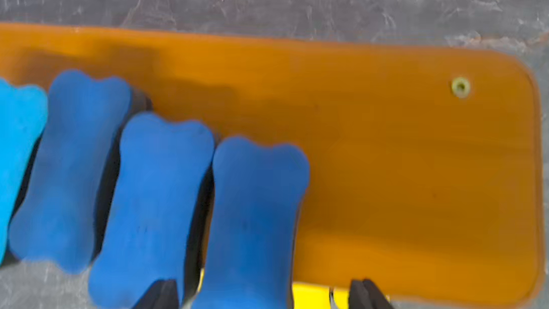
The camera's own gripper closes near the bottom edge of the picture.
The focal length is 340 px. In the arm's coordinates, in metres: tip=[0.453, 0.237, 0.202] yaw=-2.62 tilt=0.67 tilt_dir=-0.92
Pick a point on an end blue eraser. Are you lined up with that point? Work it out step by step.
End blue eraser: at (250, 244)
Spot straight below the gripper: (267, 279)
Gap right in the picture ≈ -0.005 m
Gap up in the picture ≈ 0.011 m
Picture right, in the arm's axes = (cos(yaw), sin(yaw)) = (cos(-2.62), sin(-2.62)) = (-0.867, -0.498)
Picture up, in the arm's axes = (-sin(yaw), cos(yaw)) = (0.498, -0.867)
Move = gap right × picture right + gap up × picture up = -0.005 × (-0.867, -0.498) + 0.011 × (0.498, -0.867) = (0.010, -0.007) m
Goal = tip + move = (0.453, 0.237) + (0.010, -0.007) = (0.463, 0.230) m
Distance to move = √(0.010² + (-0.007)²) = 0.012 m
Lined up (within 0.02 m)? 0.012 < 0.02, so yes
